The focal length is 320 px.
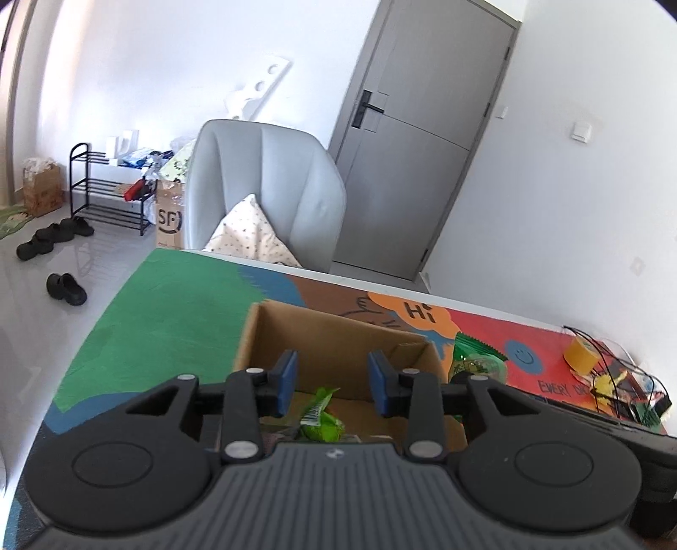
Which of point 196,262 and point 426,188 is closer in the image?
point 196,262

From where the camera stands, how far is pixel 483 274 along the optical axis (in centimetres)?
149.4

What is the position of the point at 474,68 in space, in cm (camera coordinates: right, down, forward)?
(86.1, -130.8, 144.7)

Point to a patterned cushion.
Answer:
(252, 240)

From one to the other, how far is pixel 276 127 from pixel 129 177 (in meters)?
1.439

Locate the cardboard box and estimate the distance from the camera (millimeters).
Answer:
(339,339), 259 millimeters

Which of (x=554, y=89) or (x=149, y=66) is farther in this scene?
(x=149, y=66)

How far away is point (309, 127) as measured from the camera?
163.5 cm

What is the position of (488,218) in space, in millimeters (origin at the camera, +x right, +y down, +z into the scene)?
(835, -350, 1530)

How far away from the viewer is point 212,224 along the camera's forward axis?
688 millimetres

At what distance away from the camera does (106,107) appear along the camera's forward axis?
1377mm

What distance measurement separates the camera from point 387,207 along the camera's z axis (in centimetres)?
194.2

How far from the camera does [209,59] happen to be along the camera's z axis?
1338 millimetres

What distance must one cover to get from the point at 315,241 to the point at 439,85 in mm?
1385

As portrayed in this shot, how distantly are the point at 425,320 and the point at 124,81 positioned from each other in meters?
2.103

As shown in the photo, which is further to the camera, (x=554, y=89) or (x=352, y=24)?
(x=352, y=24)

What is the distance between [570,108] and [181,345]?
1.630 metres

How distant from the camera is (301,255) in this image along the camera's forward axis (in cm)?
92.6

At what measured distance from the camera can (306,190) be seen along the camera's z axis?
2.855 feet
